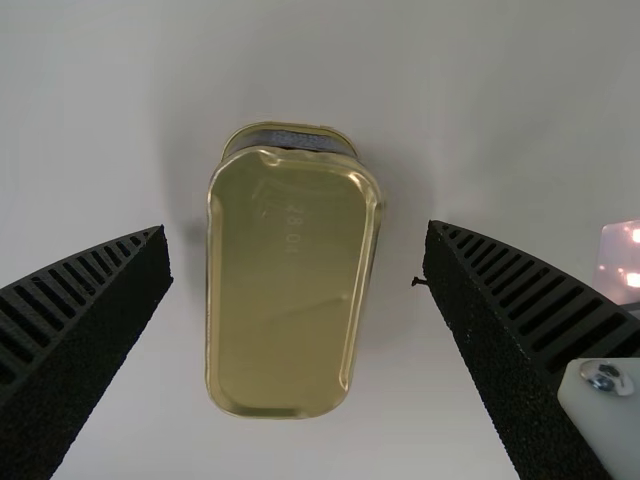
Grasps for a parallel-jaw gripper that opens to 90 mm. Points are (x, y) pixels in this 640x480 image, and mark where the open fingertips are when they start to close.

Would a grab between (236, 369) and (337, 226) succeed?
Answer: No

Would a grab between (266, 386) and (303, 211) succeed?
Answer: No

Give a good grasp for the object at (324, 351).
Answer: [[187, 258], [382, 270]]

